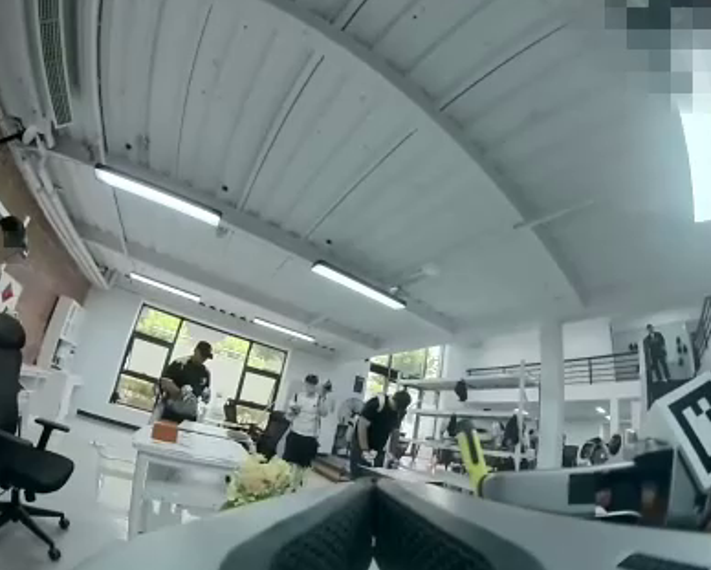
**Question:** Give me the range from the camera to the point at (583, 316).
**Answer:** ~2693 mm

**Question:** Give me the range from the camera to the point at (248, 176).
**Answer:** ~2455 mm

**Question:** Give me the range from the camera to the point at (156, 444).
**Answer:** ~1048 mm

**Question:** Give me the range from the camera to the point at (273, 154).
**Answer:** ~2209 mm

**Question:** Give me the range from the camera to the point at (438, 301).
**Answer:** ~3851 mm

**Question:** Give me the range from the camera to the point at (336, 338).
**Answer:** ~5000 mm

